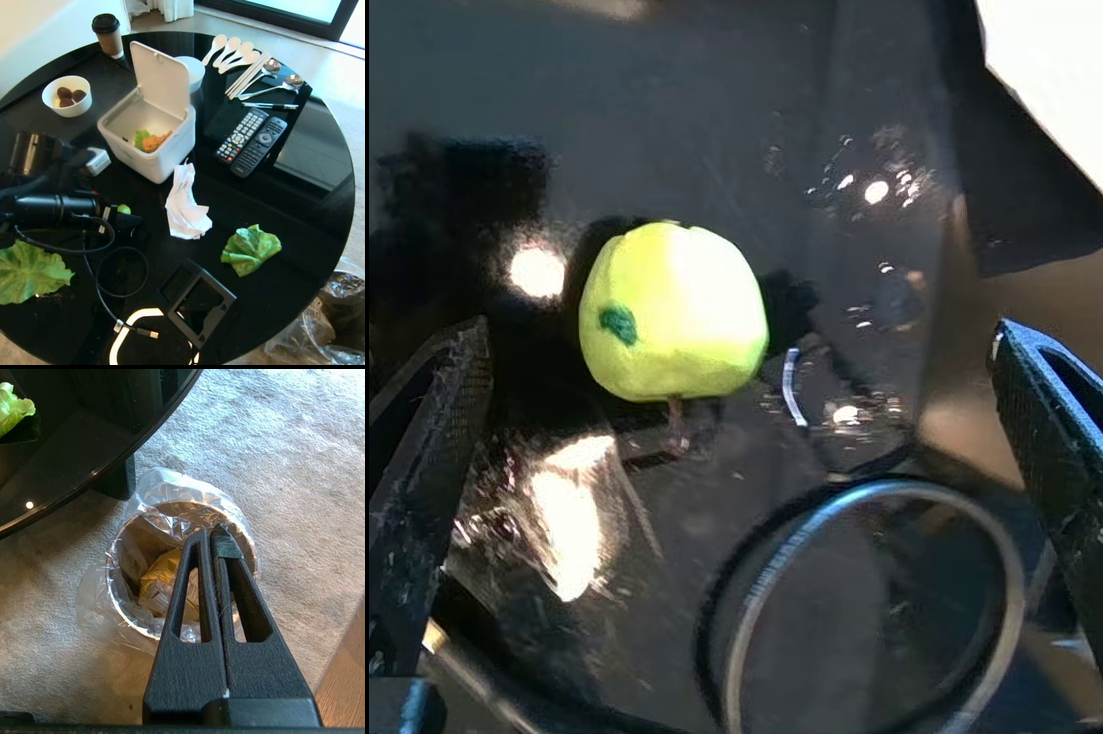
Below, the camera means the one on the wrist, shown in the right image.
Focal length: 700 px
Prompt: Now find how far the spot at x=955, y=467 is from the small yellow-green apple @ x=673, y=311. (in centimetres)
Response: 10.4 centimetres

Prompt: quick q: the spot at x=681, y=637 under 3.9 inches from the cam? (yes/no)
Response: No.

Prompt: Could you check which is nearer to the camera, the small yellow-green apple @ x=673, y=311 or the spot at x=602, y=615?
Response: The small yellow-green apple @ x=673, y=311, I think.

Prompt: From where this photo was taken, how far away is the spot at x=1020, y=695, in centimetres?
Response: Approximately 21.8 centimetres.

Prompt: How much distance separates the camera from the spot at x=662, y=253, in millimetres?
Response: That's 120 millimetres.

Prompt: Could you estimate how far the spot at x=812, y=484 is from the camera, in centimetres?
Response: Looks like 17.3 centimetres.

